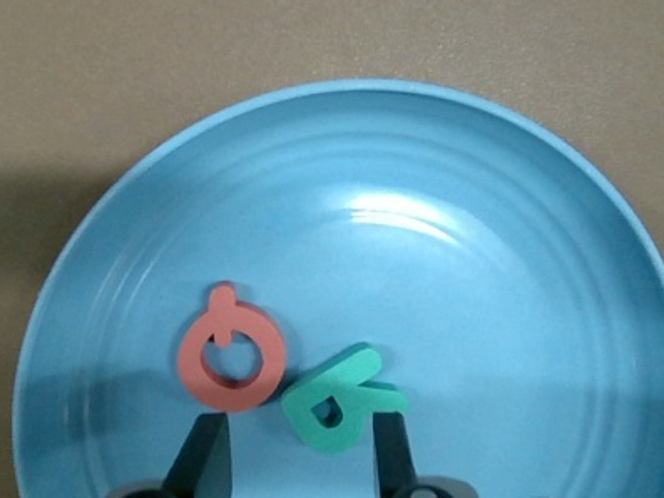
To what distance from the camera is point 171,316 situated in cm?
19.6

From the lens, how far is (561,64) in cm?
20.1

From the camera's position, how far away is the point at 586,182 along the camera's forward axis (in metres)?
0.182

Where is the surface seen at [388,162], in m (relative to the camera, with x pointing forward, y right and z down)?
(0.192, 0.017, -0.026)

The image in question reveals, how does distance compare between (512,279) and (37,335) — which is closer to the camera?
(37,335)

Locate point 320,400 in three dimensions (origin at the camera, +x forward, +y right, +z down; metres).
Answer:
(0.196, -0.003, 0.045)

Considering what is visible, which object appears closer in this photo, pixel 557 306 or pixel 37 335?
pixel 37 335

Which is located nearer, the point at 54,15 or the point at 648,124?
the point at 54,15

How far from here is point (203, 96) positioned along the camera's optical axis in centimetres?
19.3

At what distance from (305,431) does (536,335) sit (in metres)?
0.079

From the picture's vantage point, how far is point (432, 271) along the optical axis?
20.2 centimetres

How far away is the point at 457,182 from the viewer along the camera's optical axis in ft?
0.640

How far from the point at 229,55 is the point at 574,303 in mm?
132

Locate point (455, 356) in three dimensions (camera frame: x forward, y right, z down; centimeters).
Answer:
(20.7, 3.9, 3.4)

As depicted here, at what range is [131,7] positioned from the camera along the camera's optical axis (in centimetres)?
18.7

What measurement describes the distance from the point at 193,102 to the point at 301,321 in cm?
7.4

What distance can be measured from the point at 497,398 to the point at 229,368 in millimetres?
86

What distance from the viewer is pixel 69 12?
0.611 feet

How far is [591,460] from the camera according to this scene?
0.211 metres

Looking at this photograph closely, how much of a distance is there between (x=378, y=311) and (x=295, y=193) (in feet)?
0.148

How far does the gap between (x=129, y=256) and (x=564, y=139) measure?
0.454 feet
